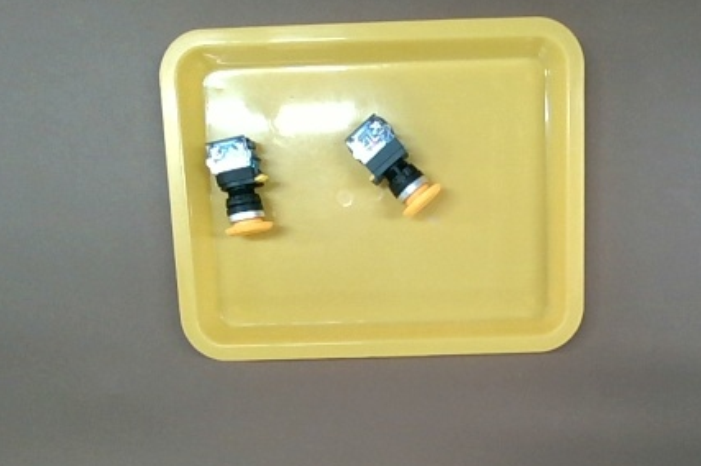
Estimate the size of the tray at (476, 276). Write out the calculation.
Physical size ≈ 33.3 cm
Opposite edges: (171, 196), (581, 182)
Size in the image = √((581 − 171)² + (196 − 182)²) = 410 px
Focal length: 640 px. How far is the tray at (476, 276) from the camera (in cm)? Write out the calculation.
Depth = focal length × physical size ÷ size in the image = 640 × 33.3 ÷ 410 = 52.0 cm
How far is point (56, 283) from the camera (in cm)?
55.1
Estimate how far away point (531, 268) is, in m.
0.547
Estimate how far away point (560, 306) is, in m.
0.536
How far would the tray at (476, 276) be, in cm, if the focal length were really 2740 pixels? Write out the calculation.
Depth = focal length × physical size ÷ size in the image = 2740 × 33.3 ÷ 410 = 222.5 cm
